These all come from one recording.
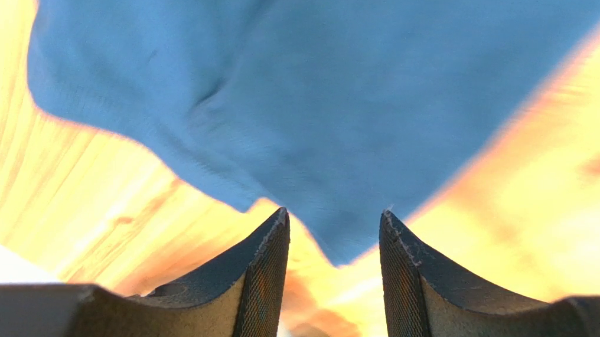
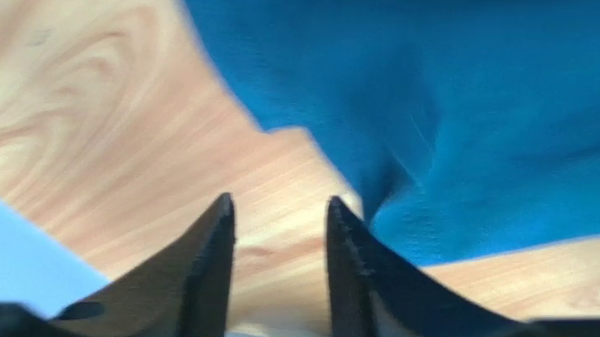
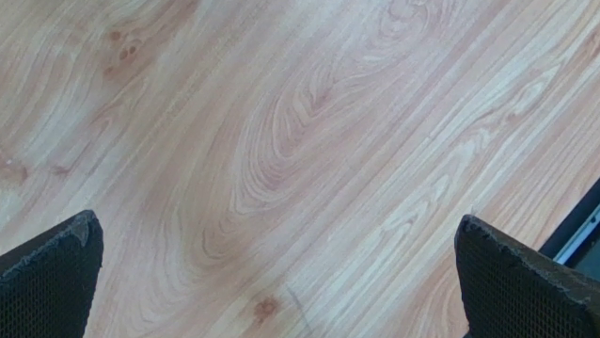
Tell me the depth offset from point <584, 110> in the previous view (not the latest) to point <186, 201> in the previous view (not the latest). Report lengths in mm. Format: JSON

{"answer_mm": 84}

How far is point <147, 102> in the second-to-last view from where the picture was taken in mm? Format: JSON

{"answer_mm": 213}

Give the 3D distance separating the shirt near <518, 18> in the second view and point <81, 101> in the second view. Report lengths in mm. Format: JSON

{"answer_mm": 168}

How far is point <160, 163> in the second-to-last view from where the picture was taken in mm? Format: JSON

{"answer_mm": 238}

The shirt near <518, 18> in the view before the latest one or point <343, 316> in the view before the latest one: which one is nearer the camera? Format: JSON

{"answer": "point <343, 316> in the view before the latest one"}

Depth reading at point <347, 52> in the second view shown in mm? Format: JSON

{"answer_mm": 174}

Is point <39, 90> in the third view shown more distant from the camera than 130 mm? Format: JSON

{"answer": true}

